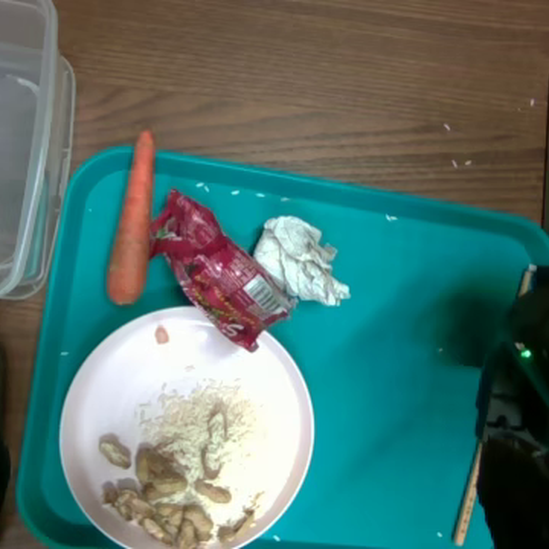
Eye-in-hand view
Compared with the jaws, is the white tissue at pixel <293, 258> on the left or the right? right
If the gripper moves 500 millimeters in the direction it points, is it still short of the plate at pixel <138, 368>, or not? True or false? False
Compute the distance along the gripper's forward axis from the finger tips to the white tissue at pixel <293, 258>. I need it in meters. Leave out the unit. 0.262
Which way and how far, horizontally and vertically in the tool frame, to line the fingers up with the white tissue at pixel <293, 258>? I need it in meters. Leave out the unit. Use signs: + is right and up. (0.036, -0.077)
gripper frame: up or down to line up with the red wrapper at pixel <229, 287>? down
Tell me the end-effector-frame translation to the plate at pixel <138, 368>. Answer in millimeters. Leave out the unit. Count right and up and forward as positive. (-81, -156, 235)
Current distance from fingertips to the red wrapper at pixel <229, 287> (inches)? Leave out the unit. 10.9
